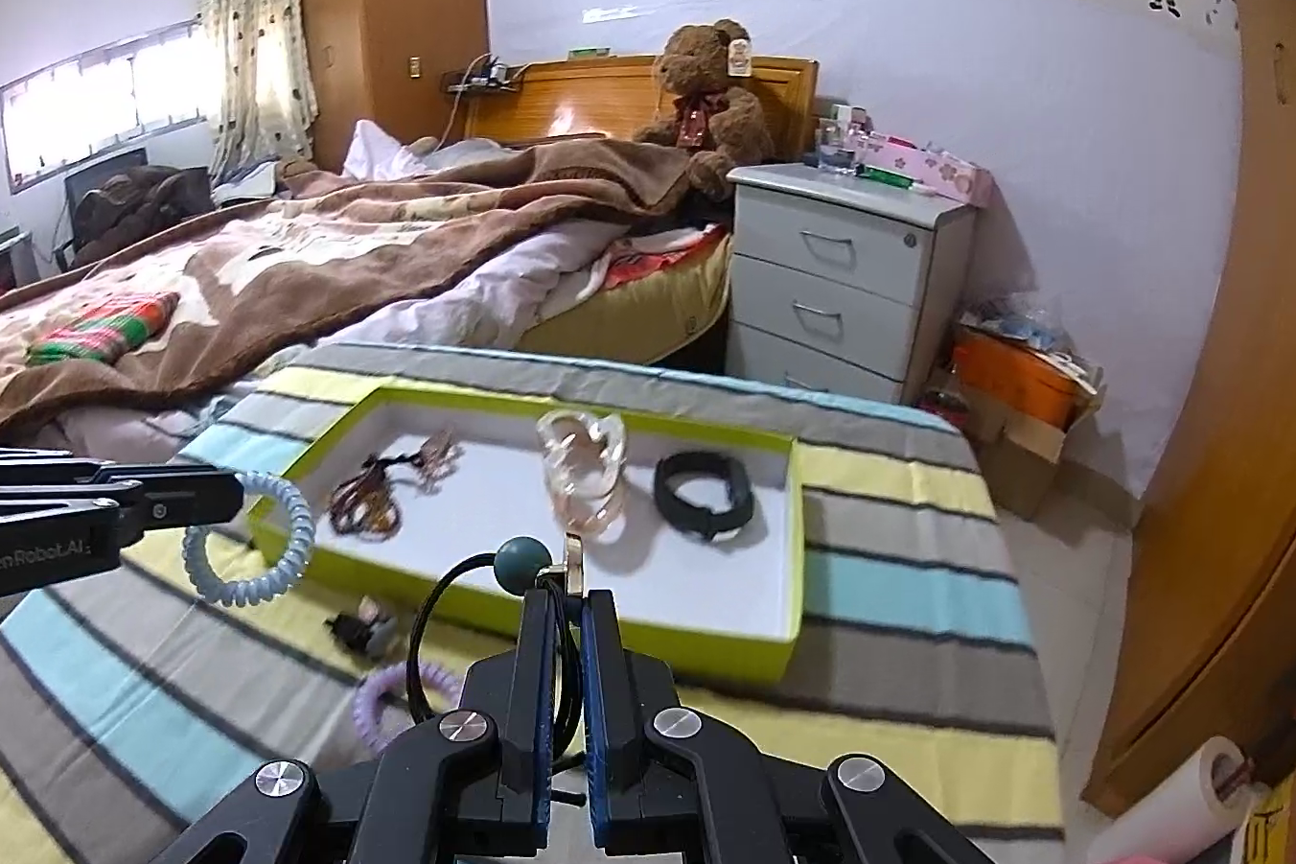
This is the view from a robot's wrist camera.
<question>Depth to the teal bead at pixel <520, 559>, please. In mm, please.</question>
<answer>131 mm.</answer>
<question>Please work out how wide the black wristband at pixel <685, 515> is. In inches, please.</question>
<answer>2.1 in.</answer>
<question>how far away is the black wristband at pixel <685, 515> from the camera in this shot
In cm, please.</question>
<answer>30.4 cm.</answer>
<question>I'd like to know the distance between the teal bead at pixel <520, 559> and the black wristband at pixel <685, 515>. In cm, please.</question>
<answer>18.8 cm.</answer>
